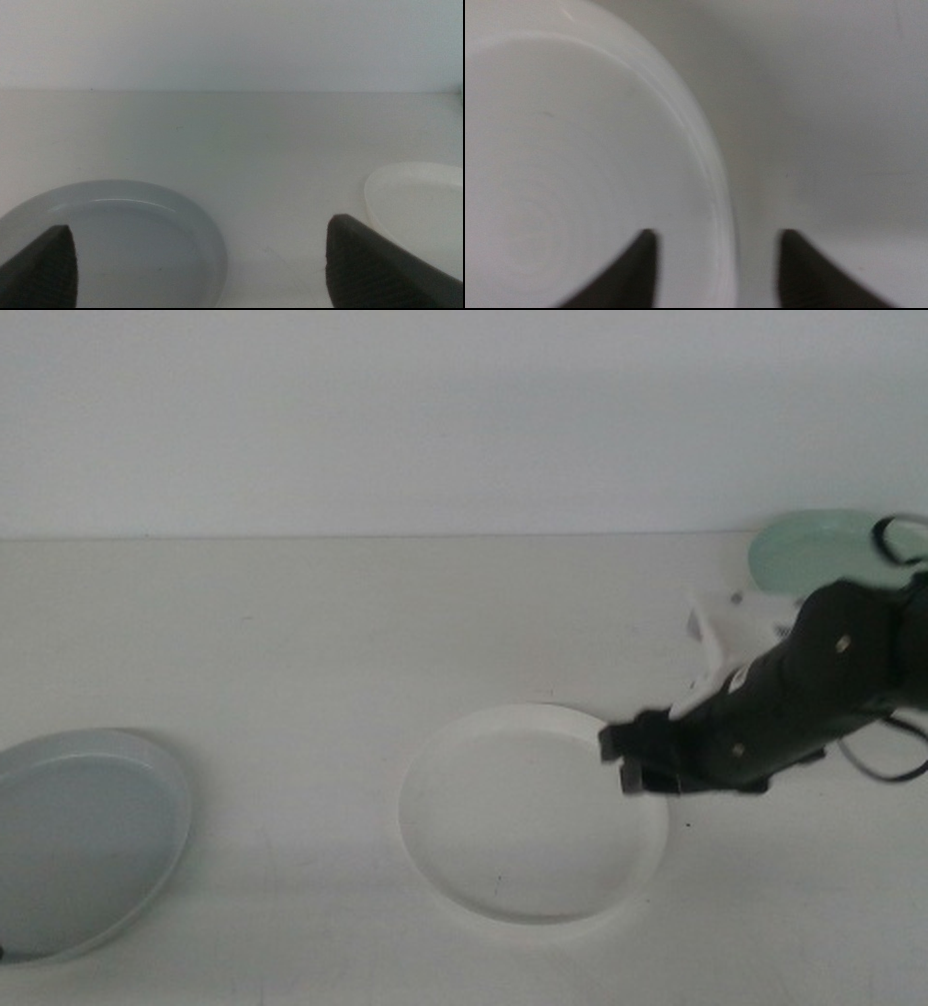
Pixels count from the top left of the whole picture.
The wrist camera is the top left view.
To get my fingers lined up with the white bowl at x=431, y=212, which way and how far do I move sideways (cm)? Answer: 23 cm to the right
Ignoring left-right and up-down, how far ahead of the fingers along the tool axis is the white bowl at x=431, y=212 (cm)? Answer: 25 cm
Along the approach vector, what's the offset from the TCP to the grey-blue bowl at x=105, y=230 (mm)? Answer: 201 mm
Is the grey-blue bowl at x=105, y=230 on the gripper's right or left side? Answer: left
